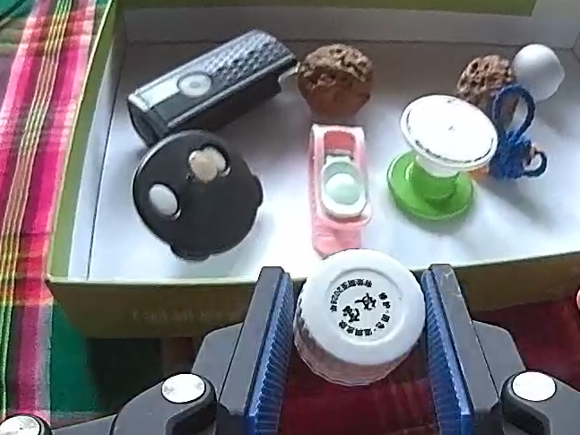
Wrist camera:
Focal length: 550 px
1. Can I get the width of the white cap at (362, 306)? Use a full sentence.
The span of the white cap at (362, 306) from edge to edge is 2.6 cm.
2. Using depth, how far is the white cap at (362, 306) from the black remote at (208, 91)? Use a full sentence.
In the real scene, the white cap at (362, 306) and the black remote at (208, 91) are separated by 11.5 cm, point to point.
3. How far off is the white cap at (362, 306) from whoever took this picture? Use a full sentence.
The white cap at (362, 306) appears at a camera distance of 10.9 cm.
